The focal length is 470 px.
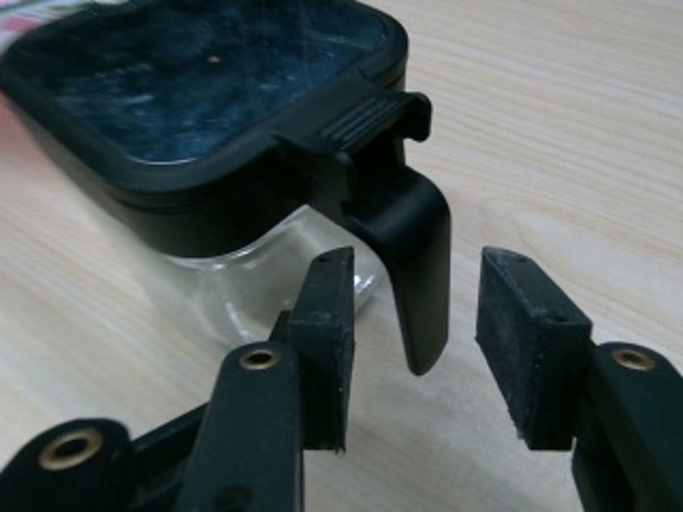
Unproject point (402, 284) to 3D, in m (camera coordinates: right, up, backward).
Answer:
(0.012, -0.006, -0.090)

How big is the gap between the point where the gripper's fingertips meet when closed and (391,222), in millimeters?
22

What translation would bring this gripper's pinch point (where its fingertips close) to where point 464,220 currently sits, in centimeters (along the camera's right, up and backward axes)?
(3.2, 2.0, -7.1)

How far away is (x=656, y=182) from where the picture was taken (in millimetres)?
189

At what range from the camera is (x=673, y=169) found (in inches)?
7.59

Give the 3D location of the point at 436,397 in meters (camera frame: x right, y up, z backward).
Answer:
(0.029, -0.043, -0.140)

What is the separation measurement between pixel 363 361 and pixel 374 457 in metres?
0.029

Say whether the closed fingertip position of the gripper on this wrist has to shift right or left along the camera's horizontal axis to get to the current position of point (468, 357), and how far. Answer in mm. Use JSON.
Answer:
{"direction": "right", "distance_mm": 24}

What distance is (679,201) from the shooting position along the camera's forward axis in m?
0.181

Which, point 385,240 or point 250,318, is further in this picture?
point 250,318

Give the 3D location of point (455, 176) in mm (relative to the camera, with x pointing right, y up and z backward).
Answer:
(50, 35, -197)

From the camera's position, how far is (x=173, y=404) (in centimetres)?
14.5

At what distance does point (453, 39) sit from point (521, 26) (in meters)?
0.046

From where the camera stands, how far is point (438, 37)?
0.268 meters

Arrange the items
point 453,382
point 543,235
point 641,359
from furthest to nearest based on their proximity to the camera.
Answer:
point 543,235 > point 453,382 > point 641,359

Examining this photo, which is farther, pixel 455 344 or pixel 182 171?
pixel 455 344

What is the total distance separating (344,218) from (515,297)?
0.038m

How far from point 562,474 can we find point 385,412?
52mm

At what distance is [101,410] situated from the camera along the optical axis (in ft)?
0.476

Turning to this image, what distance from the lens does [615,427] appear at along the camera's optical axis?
0.058 meters

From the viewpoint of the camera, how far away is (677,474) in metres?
0.046

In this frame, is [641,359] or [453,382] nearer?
[641,359]

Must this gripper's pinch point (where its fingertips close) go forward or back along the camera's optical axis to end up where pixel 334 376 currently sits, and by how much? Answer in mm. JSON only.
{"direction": "back", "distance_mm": 38}

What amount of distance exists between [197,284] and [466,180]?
0.116m

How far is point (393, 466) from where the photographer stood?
0.129 meters

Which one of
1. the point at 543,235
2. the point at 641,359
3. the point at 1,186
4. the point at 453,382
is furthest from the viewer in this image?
the point at 1,186

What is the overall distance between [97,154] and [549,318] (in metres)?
0.091
